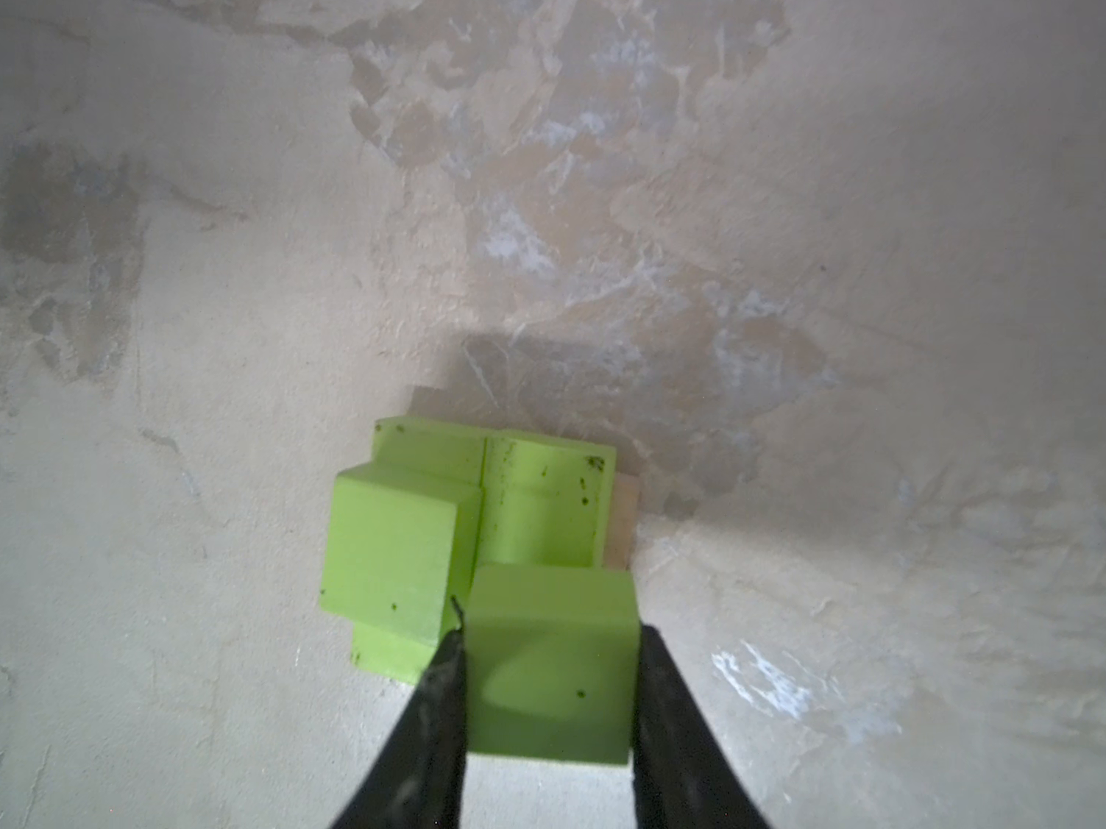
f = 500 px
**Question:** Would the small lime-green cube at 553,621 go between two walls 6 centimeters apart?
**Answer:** yes

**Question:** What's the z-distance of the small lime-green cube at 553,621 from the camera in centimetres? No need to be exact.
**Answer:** 8 centimeters

